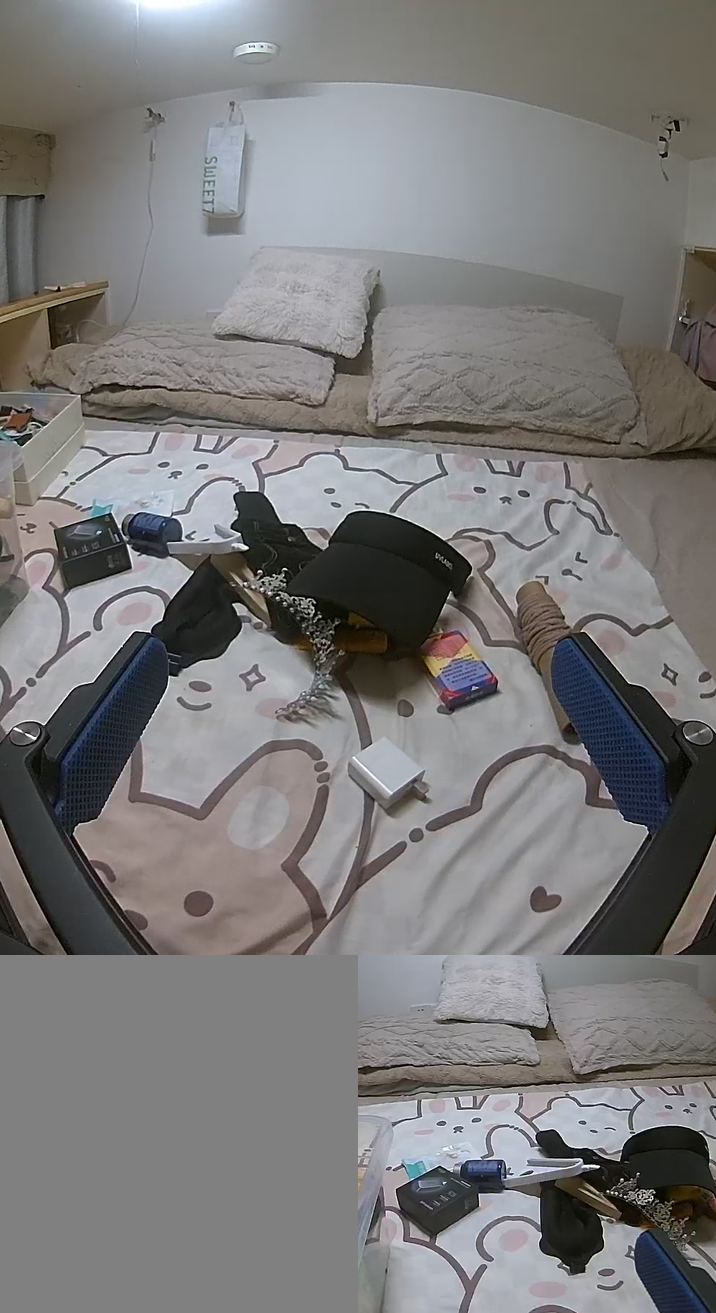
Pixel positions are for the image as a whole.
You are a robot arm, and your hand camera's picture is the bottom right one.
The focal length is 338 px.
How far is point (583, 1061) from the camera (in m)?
1.004
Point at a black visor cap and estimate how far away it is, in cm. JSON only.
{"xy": [669, 1160], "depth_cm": 48.3}
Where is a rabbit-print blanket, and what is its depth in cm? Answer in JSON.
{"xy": [494, 1308], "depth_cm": 37.9}
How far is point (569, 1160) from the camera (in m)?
0.549
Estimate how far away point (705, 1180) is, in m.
0.436
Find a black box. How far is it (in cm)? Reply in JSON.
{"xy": [437, 1201], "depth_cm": 51.4}
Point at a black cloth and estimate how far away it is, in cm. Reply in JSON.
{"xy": [570, 1226], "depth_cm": 48.5}
